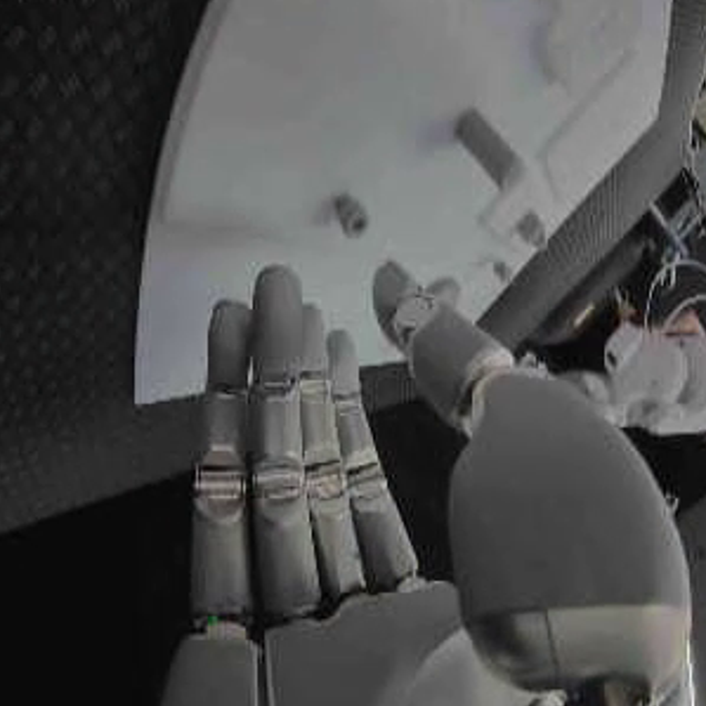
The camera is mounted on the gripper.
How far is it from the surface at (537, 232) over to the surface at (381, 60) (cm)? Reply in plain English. About 21.0 centimeters.
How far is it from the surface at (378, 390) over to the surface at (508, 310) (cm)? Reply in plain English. About 25.9 centimeters.
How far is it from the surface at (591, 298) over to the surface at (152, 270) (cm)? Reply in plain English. About 157.3 centimeters.
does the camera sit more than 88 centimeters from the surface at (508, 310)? No
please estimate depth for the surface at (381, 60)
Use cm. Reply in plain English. The depth is 11.1 centimeters.
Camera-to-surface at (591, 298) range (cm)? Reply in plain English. Maybe 116.9 centimeters.
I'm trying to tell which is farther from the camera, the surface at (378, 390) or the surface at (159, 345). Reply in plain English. The surface at (378, 390) is further away.
